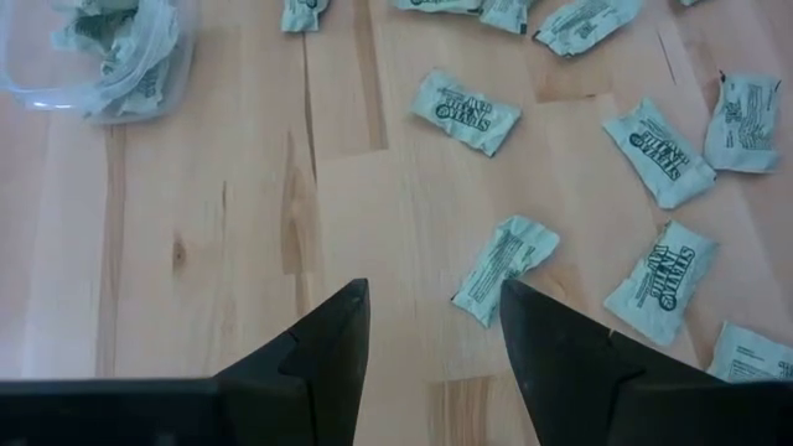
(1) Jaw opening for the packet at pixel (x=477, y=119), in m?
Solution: About 0.028 m.
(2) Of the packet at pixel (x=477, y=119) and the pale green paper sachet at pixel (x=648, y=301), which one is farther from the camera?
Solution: The packet is farther.
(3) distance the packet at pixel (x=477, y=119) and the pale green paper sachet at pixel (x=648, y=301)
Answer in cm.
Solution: The distance is about 12.8 cm.
